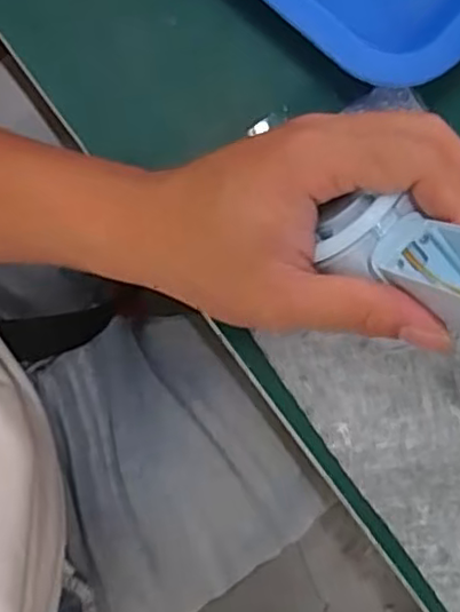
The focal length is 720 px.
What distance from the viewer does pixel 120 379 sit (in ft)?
1.648

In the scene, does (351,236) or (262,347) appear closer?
(351,236)

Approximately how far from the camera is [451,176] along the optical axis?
241mm

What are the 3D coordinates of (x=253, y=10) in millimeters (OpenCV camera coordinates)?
(10, -133, 309)

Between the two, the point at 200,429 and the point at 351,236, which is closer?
the point at 351,236

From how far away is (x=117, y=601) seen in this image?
18.48 inches

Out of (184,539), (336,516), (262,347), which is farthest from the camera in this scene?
(336,516)

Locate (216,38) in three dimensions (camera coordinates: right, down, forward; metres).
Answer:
(-0.007, -0.126, 0.327)

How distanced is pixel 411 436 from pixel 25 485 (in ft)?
0.570

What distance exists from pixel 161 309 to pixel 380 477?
0.960 feet

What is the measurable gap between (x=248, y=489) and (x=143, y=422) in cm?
7.9

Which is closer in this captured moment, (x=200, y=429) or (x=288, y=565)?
(x=200, y=429)

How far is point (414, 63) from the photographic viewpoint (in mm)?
283

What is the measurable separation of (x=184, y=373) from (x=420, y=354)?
0.221 metres

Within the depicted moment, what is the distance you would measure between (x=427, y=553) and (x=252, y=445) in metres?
0.177

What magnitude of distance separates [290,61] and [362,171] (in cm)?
10.6

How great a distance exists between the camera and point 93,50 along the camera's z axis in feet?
1.152

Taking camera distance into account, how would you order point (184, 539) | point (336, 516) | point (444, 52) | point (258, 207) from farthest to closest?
point (336, 516), point (184, 539), point (444, 52), point (258, 207)

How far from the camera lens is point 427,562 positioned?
313 mm

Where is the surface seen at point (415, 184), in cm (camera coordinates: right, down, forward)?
(6.3, -4.1, 23.8)

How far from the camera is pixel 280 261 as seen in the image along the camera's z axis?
25.1 centimetres

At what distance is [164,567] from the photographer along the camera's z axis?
46.9 cm

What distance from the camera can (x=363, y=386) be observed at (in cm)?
31.5
